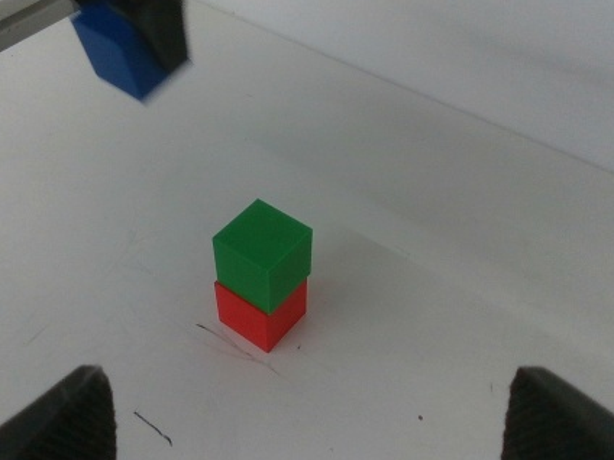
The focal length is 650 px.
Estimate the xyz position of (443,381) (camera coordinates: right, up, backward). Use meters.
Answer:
(0.102, -0.113, -0.493)

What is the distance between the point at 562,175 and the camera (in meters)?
0.64

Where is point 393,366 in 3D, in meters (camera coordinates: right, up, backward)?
(0.065, -0.104, -0.499)

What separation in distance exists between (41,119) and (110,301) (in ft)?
0.84

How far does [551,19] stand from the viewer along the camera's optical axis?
59.4 centimetres

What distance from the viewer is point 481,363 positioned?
505 mm

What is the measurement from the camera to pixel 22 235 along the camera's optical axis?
1.880 ft

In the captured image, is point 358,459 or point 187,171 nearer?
point 358,459

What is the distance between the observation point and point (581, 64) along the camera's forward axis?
60.2 centimetres

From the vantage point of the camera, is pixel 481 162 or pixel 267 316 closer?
pixel 267 316

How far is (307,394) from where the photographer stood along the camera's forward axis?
0.48 metres

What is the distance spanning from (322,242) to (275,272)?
0.531 feet

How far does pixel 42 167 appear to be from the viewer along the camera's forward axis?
631mm

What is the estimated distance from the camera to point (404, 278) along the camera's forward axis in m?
0.55

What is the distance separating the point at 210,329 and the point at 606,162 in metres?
0.41

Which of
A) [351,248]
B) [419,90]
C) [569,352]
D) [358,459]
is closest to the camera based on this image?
[358,459]

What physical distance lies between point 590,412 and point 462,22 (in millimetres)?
604

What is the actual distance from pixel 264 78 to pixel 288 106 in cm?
5.5

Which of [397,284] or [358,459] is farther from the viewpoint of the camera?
[397,284]

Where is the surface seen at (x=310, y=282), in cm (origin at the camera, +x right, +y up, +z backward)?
(0.3, -4.4, -54.6)

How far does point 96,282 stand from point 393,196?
0.907 feet

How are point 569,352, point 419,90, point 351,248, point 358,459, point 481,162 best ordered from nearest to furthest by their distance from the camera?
point 358,459
point 569,352
point 351,248
point 481,162
point 419,90

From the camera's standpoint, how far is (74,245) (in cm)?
56.6
